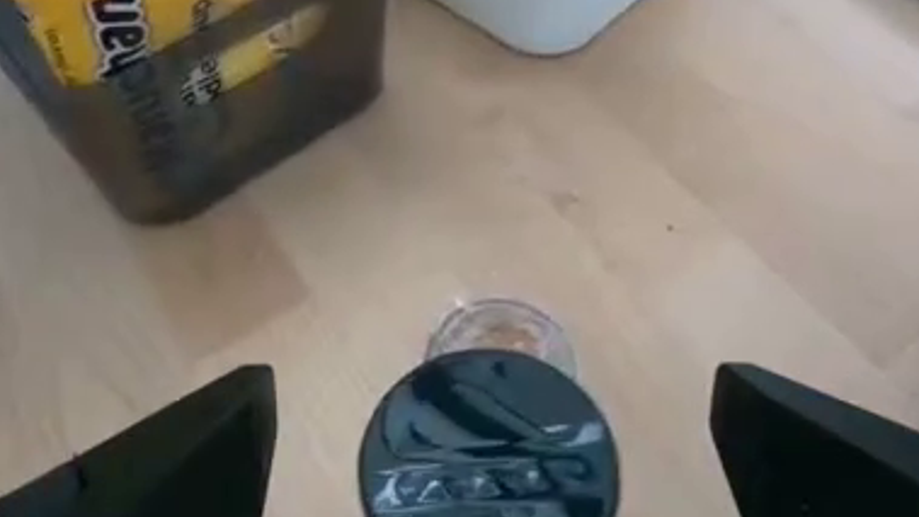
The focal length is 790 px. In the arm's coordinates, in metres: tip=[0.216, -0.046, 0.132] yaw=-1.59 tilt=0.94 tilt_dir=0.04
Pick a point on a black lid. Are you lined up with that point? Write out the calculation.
Black lid: at (486, 479)
Spot straight below the gripper: (492, 484)
Gap right in the image ≈ -0.001 m
Gap up in the image ≈ 0.001 m
Image right, in the arm's axes = (cos(yaw), sin(yaw)) = (cos(-1.59), sin(-1.59)) = (-0.019, -1.000)
Image up, in the arm's axes = (-sin(yaw), cos(yaw)) = (1.000, -0.019)
Move = gap right * image right + gap up * image up = -0.001 * (-0.019, -1.000) + 0.001 * (1.000, -0.019) = (0.001, 0.001) m
Goal = tip + move = (0.216, -0.046) + (0.001, 0.001) = (0.217, -0.045) m
Distance to move = sqrt(0.001^2 + 0.001^2) = 0.001 m
Lined up (within 0.02 m)? 0.001 < 0.02, so yes
